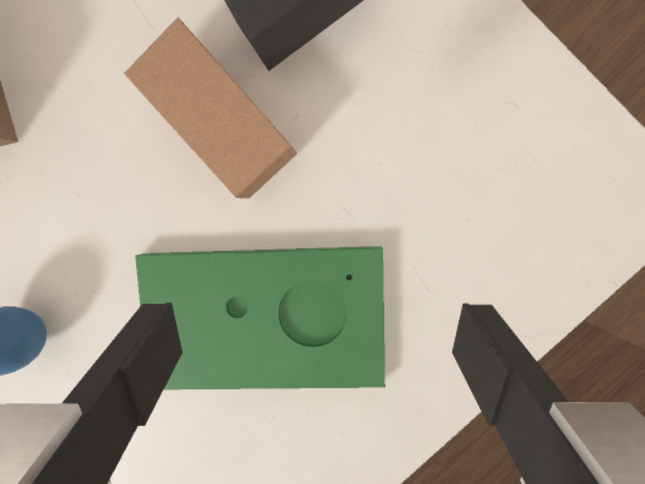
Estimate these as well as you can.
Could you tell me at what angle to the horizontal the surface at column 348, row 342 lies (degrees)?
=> 0
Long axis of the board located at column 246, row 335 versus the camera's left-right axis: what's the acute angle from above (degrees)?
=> 2
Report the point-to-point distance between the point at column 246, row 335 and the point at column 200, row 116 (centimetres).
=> 14
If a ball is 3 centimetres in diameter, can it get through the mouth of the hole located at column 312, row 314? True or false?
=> true
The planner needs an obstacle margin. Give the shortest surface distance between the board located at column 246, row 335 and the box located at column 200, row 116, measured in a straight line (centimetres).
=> 3
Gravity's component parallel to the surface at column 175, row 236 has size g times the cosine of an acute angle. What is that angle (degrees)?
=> 90
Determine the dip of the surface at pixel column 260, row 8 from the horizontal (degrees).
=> 0
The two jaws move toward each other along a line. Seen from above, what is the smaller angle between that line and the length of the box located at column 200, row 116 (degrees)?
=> 48
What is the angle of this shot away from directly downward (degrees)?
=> 7
